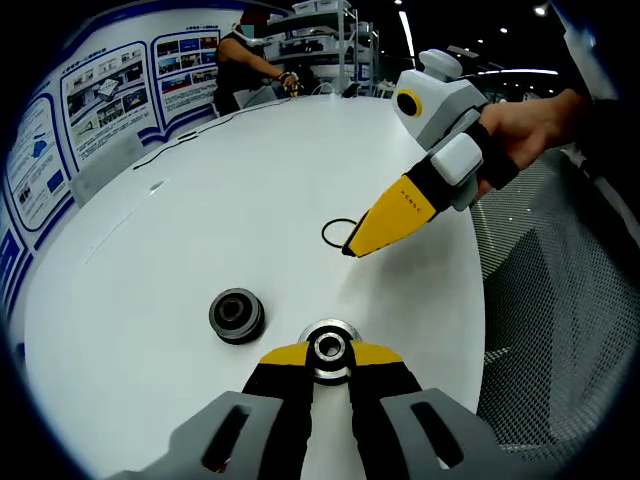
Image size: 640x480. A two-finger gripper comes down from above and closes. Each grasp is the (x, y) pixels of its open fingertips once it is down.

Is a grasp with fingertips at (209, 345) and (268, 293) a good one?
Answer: Yes

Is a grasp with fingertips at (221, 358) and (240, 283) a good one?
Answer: Yes

